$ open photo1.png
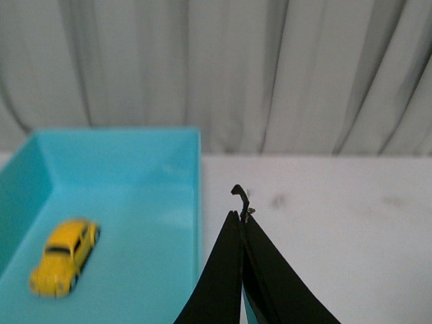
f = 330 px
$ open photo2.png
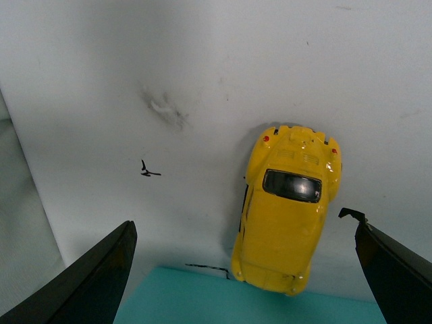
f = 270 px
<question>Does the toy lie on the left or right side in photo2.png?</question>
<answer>right</answer>
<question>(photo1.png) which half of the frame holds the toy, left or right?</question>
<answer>left</answer>
